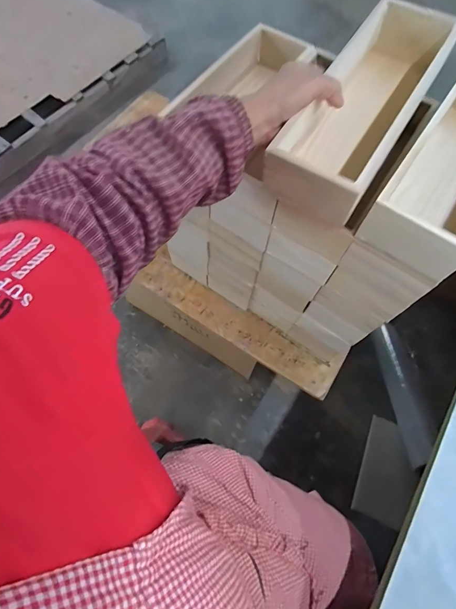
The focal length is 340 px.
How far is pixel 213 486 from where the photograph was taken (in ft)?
1.397

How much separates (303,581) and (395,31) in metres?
0.684

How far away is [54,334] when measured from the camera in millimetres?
202

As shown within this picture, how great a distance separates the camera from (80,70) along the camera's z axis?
1550mm

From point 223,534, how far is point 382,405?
2.602 feet

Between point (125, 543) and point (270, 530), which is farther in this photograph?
point (270, 530)

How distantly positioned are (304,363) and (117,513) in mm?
570

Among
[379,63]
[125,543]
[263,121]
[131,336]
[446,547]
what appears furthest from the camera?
[131,336]

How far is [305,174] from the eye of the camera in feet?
1.085

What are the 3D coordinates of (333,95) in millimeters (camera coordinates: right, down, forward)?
(111, -219, 355)

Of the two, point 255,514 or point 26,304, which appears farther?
point 255,514

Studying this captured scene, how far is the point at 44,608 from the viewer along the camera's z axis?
0.133 meters

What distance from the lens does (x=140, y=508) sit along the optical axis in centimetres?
20.1

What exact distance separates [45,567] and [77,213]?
0.192 meters

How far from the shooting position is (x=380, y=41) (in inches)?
17.07

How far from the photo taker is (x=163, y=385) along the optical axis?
116.4 cm

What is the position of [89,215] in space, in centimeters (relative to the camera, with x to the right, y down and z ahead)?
(-9.5, -6.1, 23.5)

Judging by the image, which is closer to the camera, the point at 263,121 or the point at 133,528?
the point at 133,528

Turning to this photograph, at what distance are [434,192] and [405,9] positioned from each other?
0.727 ft

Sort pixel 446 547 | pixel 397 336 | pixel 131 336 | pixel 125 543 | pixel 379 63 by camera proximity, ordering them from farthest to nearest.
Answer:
pixel 131 336
pixel 397 336
pixel 379 63
pixel 446 547
pixel 125 543

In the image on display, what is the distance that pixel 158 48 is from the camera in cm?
164.8

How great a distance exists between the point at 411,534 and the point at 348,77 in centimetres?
56.0

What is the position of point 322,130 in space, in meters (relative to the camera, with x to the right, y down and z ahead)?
(0.115, -0.211, 0.412)
